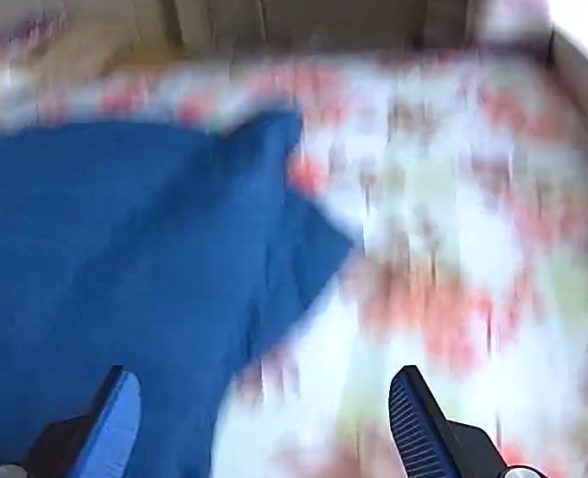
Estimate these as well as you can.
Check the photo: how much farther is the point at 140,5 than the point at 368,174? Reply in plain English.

Depth-wise, the point at 140,5 exceeds the point at 368,174 by 35.3 inches.

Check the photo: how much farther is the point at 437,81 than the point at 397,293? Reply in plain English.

Depth-wise, the point at 437,81 exceeds the point at 397,293 by 9.8 inches.

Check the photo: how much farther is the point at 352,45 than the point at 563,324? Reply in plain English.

Depth-wise, the point at 352,45 exceeds the point at 563,324 by 35.2 inches.

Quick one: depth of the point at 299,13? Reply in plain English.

From where the picture was taken, the point at 299,13 is about 49.1 inches away.

